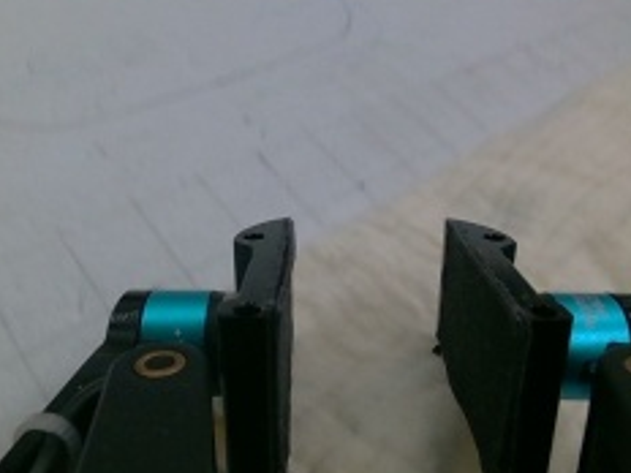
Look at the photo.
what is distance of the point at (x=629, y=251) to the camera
Around 16.9 cm.
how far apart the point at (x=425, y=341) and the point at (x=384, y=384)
Around 1.6 cm.
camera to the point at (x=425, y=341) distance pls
Around 13.9 cm.
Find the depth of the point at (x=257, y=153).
Around 17.4 cm.
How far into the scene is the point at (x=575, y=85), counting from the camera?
Around 23.7 cm.
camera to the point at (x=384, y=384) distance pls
Around 12.9 cm.
